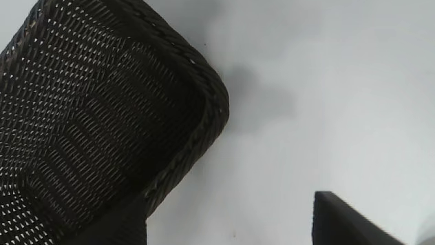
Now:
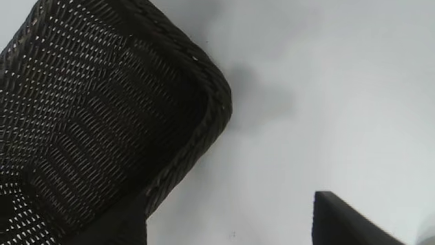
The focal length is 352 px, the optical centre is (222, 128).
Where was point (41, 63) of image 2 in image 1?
[39, 66]
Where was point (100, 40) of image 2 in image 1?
[98, 42]
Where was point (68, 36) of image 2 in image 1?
[66, 39]
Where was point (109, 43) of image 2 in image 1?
[107, 45]
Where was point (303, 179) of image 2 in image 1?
[303, 180]
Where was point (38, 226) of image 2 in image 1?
[37, 227]
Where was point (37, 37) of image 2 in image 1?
[35, 39]
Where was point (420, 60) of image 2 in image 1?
[418, 60]
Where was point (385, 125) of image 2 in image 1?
[384, 125]
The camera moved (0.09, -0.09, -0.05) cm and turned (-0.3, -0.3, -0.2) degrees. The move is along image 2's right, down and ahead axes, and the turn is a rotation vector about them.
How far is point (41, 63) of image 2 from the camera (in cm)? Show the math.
Same point in image 1: (39, 66)
Lens distortion: small
Without the rotation = (39, 66) rotated by (0.3, 0.3, 0.2) degrees = (41, 64)
Disparity in y = 64 - 63 = 1 px, too small to triangulate
Depth ~ 31.6 cm
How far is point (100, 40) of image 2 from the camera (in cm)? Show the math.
Same point in image 1: (98, 42)
Lens distortion: small
Without the rotation = (98, 42) rotated by (0.3, 0.3, 0.2) degrees = (100, 40)
Disparity in x = 100 - 100 = 0 px, too small to triangulate
Depth ~ 34.5 cm
